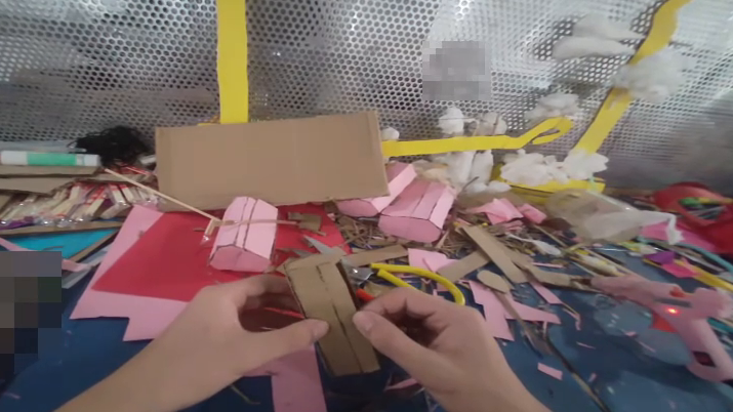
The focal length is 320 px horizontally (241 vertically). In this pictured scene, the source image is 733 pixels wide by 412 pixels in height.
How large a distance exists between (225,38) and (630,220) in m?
0.646

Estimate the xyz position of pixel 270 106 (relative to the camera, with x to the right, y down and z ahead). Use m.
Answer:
(-0.157, -0.213, 0.496)

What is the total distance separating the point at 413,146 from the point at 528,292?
32.0cm

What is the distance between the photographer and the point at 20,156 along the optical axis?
374 millimetres

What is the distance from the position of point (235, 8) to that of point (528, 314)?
1.869 ft

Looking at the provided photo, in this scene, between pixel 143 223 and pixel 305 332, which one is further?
pixel 143 223

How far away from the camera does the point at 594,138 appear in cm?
62.4

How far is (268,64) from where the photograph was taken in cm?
45.2

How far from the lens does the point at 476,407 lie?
0.206m

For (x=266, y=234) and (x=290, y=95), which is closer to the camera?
(x=266, y=234)

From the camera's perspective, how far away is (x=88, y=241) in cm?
32.4

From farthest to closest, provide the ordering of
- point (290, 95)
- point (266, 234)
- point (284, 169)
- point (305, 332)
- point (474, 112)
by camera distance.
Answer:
point (474, 112) → point (290, 95) → point (284, 169) → point (266, 234) → point (305, 332)

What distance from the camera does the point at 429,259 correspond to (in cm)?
43.7

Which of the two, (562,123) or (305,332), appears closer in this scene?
(305,332)

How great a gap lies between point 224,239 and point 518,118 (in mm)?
554

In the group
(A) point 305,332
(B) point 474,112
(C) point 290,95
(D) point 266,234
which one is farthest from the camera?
(B) point 474,112

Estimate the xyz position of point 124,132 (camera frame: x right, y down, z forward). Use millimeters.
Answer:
(-404, -162, 471)

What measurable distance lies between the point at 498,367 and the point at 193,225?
0.363 m

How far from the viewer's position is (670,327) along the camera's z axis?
397mm

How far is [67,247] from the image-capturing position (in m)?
0.308

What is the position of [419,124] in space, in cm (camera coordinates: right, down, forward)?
(8.7, -18.8, 58.1)

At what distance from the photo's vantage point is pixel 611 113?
606mm

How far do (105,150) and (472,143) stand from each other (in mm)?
618
